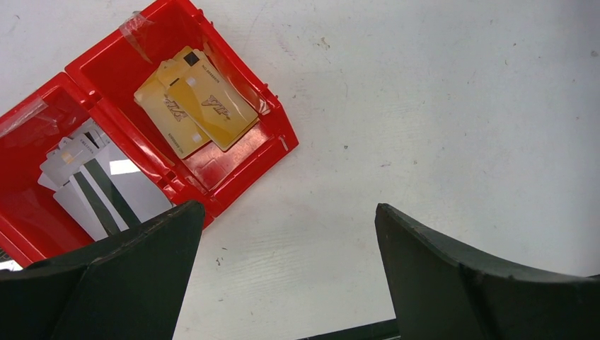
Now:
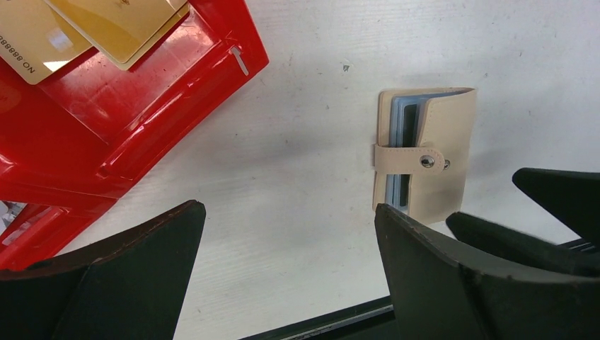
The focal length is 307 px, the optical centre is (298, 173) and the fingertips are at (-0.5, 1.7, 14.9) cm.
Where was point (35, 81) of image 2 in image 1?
[182, 157]
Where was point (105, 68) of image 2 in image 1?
[213, 150]
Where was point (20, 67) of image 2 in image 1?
[178, 150]
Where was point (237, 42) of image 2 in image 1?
[282, 134]
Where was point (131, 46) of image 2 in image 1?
[229, 139]
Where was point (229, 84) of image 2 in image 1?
[277, 155]
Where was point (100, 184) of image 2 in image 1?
[209, 205]
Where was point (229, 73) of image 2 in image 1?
[277, 149]
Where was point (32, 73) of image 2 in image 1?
[182, 153]
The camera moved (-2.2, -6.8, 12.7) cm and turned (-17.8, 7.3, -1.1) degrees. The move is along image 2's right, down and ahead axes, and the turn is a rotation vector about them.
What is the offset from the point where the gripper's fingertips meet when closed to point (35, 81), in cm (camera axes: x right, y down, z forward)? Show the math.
Match in image 1: (182, 157)
Lens distortion: small
With the camera's turn undone = (182, 157) rotated by (17.8, -7.3, 1.1) degrees = (125, 49)
Parallax in x = 125 − 35 = 90 px
Pixels from centre = 125 − 298 = -173 px
Depth = (focal length × move right − pixels from centre × move ahead) ÷ parallax = (307 × (-2.2) − (-173) × 12.7) ÷ 90 = (-675.4 − (-2197.1)) ÷ 90 = 1521.7 ÷ 90 = 16.9 cm
Right of the camera ≈ -14.7 cm
Down from the camera ≈ -5.2 cm
Offset = (right, down, depth) − fingertips = (-14.7, -5.2, 16.9) − (-0.5, 1.7, 14.9) = (-14.2, -6.9, 2.0) cm
Is that point where the fingertips would close? no
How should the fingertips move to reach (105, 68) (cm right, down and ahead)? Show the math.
Match in image 1: (213, 150)
Lens distortion: small
With the camera's turn undone = (213, 150) rotated by (17.8, -7.3, 1.1) degrees = (162, 42)
Parallax in x = 162 − 105 = 57 px
Pixels from centre = 162 − 298 = -136 px
Depth = (focal length × move right − pixels from centre × move ahead) ÷ parallax = (307 × (-2.2) − (-136) × 12.7) ÷ 57 = (-675.4 − (-1727.2)) ÷ 57 = 1051.8 ÷ 57 = 18.5 cm
Right of the camera ≈ -11.7 cm
Down from the camera ≈ -6.5 cm
Offset = (right, down, depth) − fingertips = (-11.7, -6.5, 18.5) − (-0.5, 1.7, 14.9) = (-11.2, -8.2, 3.6) cm
Is that point where the fingertips would close? no
